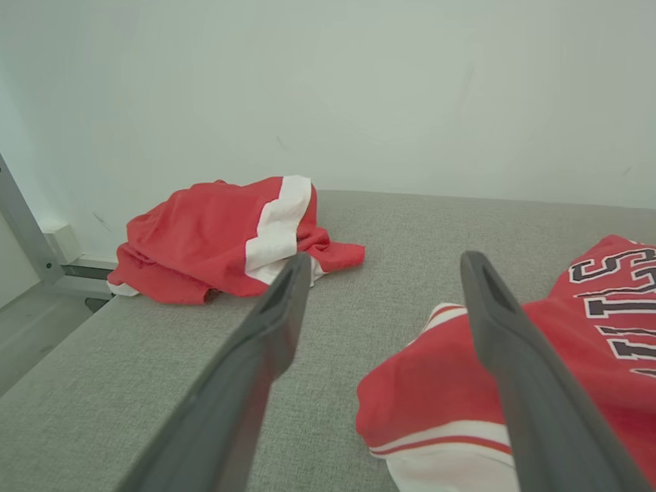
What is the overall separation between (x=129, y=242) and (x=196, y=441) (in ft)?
1.111

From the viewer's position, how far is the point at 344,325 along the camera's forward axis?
263 mm

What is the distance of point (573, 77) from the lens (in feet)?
1.562

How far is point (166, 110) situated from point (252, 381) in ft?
2.371

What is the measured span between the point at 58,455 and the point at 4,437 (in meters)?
0.052

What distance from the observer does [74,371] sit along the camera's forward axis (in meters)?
0.279

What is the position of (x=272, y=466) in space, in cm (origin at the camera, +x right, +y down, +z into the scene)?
(-2.9, 11.7, 19.3)

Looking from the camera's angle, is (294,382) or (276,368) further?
(294,382)

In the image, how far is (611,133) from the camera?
490 mm

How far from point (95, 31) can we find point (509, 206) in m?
0.729

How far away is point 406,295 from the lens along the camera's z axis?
0.916ft

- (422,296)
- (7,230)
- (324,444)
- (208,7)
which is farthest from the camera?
(7,230)

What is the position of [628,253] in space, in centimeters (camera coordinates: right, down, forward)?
(22.1, 0.5, 23.7)

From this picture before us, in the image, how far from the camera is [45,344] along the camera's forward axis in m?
0.804

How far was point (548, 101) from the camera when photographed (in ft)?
1.640

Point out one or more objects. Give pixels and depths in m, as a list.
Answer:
- jersey [653,359]: 0.161 m

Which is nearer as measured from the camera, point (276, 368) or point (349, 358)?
point (276, 368)

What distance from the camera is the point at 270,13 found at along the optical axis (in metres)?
0.569
